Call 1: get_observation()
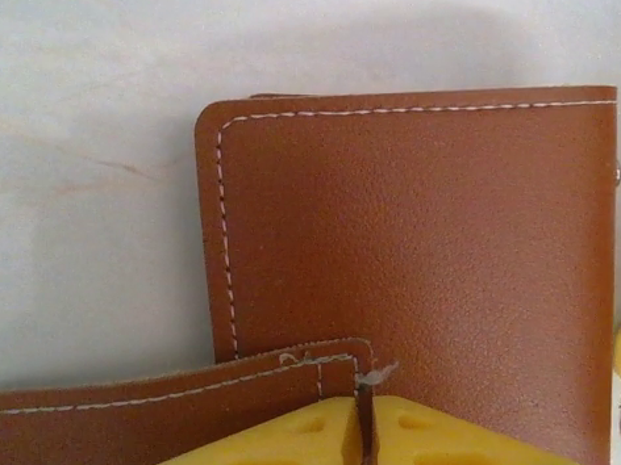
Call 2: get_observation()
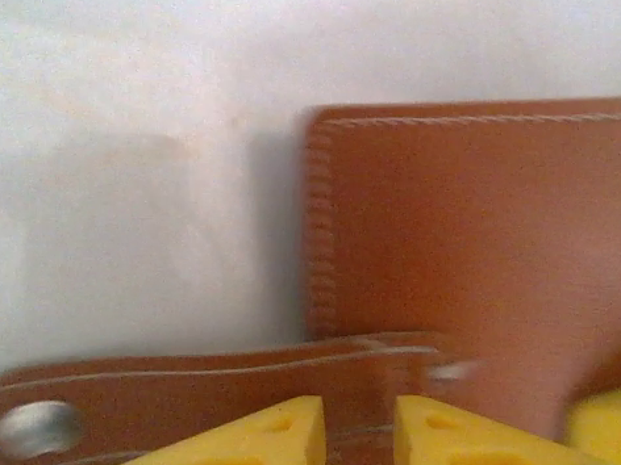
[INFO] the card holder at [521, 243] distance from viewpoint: 9 cm.
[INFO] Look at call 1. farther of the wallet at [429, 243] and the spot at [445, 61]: The spot at [445, 61].
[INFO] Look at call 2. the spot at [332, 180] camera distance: 8 cm.
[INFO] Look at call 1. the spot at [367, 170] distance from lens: 8 cm.
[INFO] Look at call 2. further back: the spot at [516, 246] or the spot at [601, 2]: The spot at [601, 2].
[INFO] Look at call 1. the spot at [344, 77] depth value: 10 cm.
